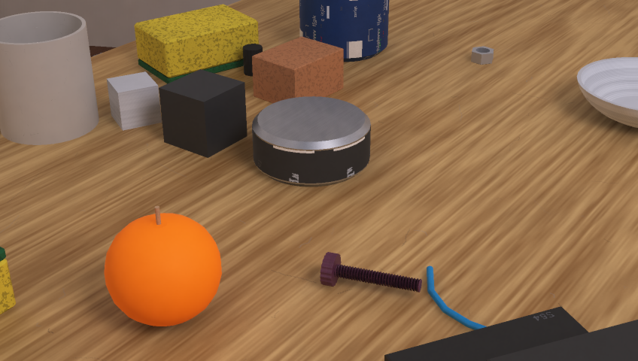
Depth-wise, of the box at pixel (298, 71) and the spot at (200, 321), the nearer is the spot at (200, 321).
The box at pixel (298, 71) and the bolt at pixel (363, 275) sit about twenty-six centimetres from each other.
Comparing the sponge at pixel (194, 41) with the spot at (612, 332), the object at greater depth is the sponge at pixel (194, 41).
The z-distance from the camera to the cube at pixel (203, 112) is sixty-four centimetres.
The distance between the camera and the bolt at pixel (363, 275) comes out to fifty-one centimetres.
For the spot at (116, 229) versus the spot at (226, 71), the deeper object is the spot at (226, 71).
